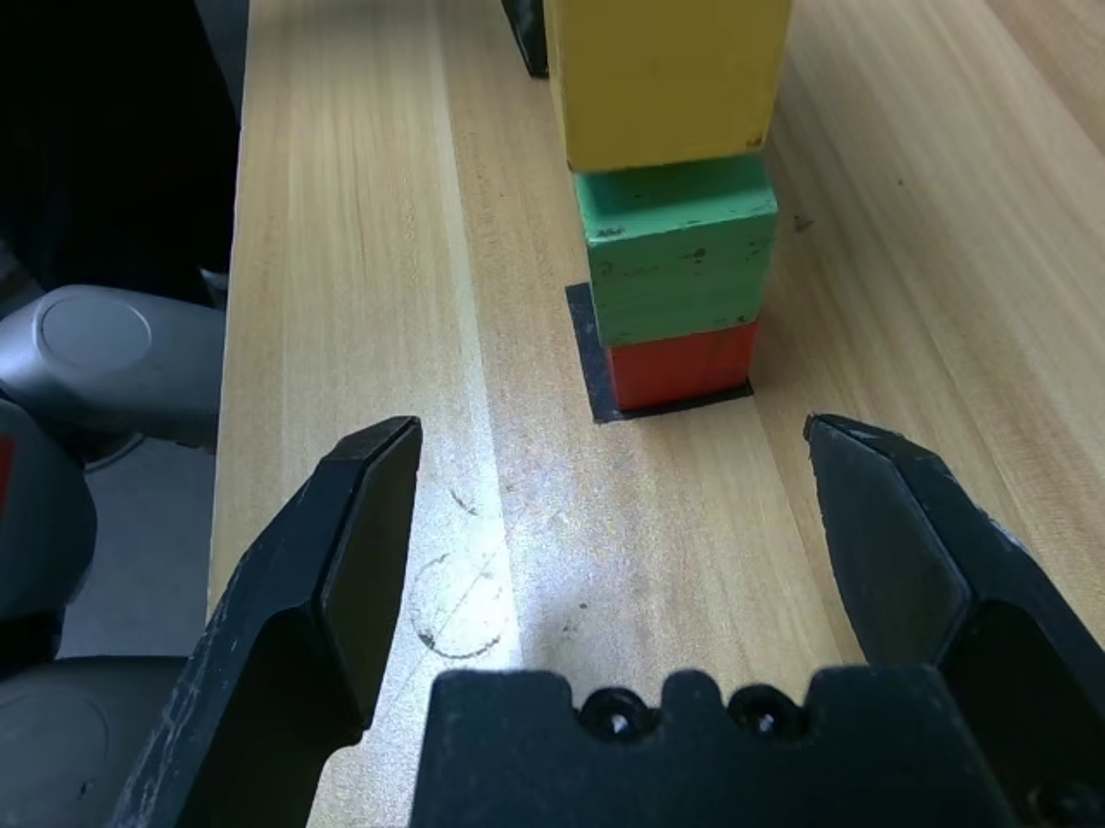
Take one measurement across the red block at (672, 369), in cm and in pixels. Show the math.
Actual size ≈ 4.0 cm
Opposite edges: (613, 381), (752, 354)
Apparent size = √((752 − 613)² + (381 − 354)²) = 142 px
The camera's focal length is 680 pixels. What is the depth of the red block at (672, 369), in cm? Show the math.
Depth = focal length × actual size ÷ apparent size = 680 × 4.0 ÷ 142 = 19.2 cm
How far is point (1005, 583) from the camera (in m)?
0.078
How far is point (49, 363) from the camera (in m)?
0.394
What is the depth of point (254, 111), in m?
0.303
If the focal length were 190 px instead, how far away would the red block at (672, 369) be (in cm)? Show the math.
Depth = focal length × actual size ÷ apparent size = 190 × 4.0 ÷ 142 = 5.4 cm
